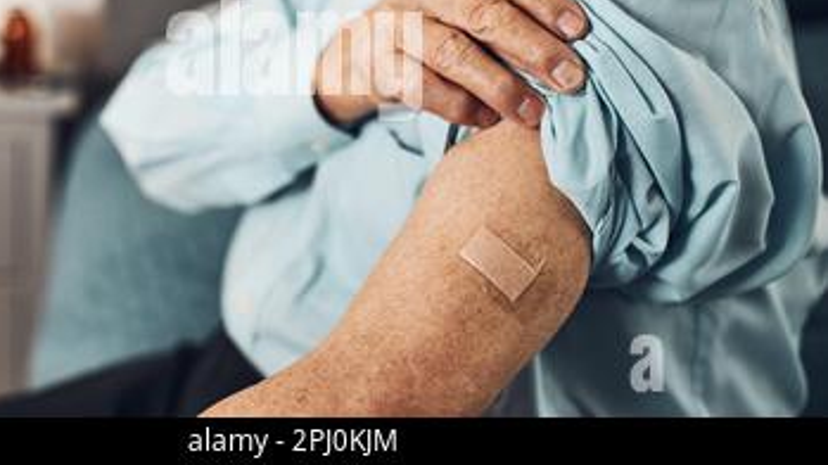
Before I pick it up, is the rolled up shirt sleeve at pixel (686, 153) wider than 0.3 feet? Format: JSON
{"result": true}

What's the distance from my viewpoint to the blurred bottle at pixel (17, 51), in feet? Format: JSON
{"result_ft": 5.7}

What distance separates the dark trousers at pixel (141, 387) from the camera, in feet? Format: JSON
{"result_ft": 4.5}

